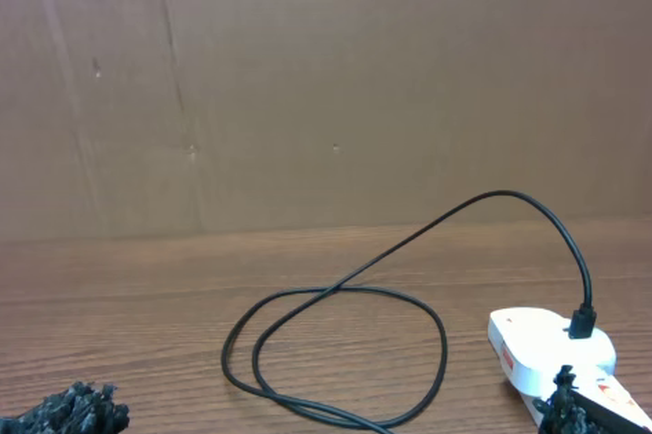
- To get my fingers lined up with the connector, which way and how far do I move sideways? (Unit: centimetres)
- Right by 16.7cm
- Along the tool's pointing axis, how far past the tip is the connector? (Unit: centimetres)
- Approx. 17.6cm
